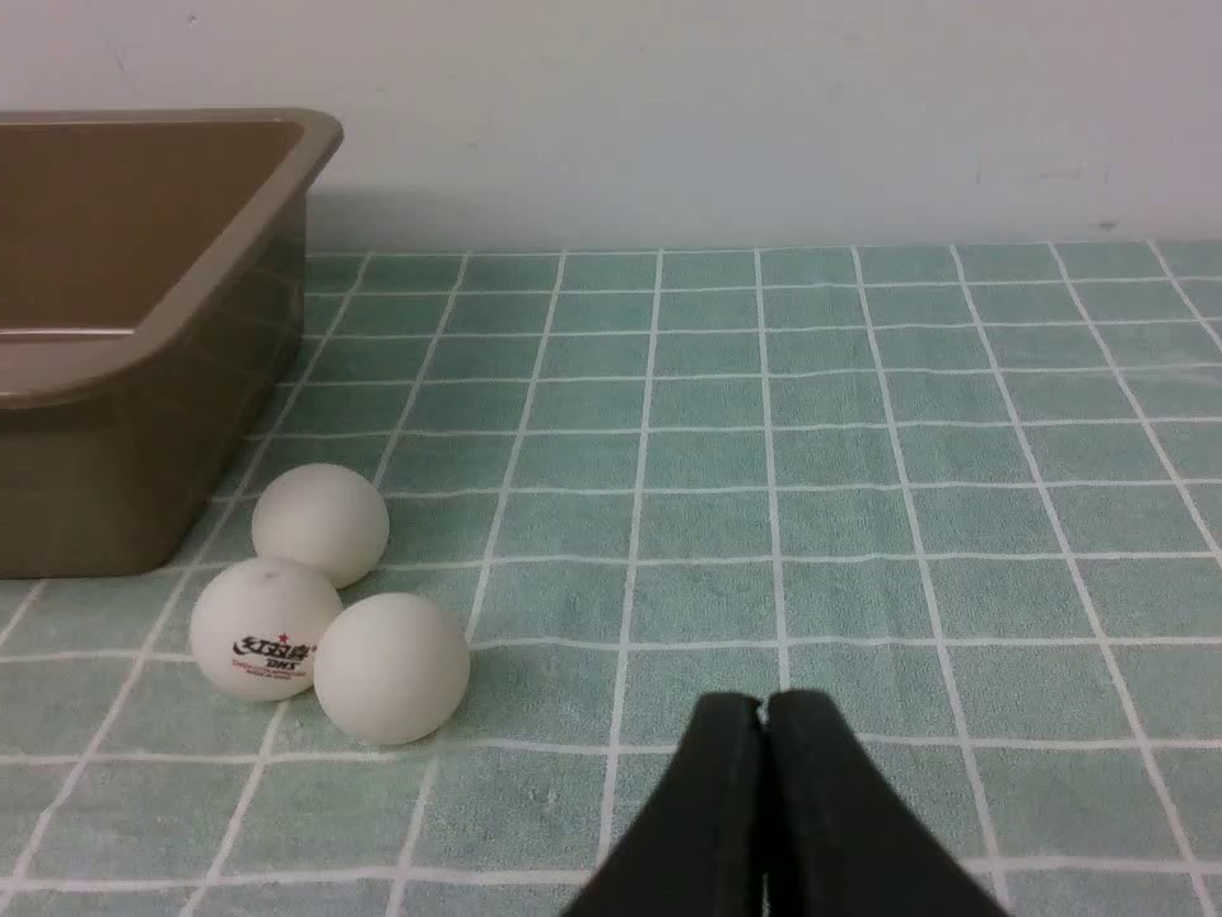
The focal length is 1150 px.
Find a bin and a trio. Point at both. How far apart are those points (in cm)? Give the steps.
Bin: pixel (79, 484), depth: about 34.2 cm
Trio: pixel (265, 631), depth: about 31.0 cm
Offset across the image: about 7.8 cm
Depth offset = 34.2 - 31.0 = 3.2 cm
Distance = sqrt(offset across the image^2 + depth offset^2) = sqrt(7.8^2 + 3.2^2) = 8.4 cm
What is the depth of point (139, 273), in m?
0.497
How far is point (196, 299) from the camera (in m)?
0.340
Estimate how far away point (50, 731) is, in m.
0.330
